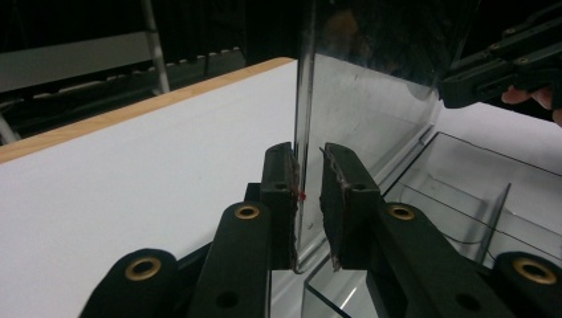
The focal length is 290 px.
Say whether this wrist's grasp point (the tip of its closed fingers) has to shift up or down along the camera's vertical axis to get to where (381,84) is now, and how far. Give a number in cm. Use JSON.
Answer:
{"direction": "up", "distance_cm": 4.5}

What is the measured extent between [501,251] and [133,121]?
14.15 inches

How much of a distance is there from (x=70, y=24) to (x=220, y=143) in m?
1.877

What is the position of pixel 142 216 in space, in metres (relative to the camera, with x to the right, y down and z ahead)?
(-0.103, 0.043, 0.213)

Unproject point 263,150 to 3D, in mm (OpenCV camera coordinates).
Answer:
(-18, -9, 286)

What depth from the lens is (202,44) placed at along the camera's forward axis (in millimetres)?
2189

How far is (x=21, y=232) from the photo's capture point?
0.199 meters

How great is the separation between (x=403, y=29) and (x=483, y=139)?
9.66 inches

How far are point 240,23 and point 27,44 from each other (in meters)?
1.333

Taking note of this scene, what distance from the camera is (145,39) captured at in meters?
1.547

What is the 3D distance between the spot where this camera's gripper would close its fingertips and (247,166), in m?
0.158

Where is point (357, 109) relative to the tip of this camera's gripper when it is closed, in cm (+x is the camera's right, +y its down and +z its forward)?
(2.3, -2.9, 1.0)

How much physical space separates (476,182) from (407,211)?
201mm

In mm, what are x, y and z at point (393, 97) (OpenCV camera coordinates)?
(65, -36, 167)

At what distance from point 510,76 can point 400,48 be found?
0.103 m

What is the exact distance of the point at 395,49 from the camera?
0.462 ft

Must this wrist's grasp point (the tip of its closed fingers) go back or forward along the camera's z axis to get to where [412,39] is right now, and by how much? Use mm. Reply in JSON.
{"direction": "forward", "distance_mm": 46}

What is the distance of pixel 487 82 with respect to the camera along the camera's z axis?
19.9 cm

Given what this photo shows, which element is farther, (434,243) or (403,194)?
(403,194)

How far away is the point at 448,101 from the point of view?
21.2 centimetres

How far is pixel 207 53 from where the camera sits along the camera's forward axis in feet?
7.243

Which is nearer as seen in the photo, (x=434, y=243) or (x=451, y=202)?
(x=434, y=243)

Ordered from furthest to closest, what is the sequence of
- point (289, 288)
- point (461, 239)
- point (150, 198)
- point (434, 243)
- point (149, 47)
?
point (149, 47), point (150, 198), point (461, 239), point (289, 288), point (434, 243)

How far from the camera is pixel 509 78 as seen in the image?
191mm

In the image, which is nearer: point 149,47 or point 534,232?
point 534,232

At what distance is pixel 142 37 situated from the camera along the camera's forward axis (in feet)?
5.046

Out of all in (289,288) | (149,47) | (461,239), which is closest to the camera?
(289,288)
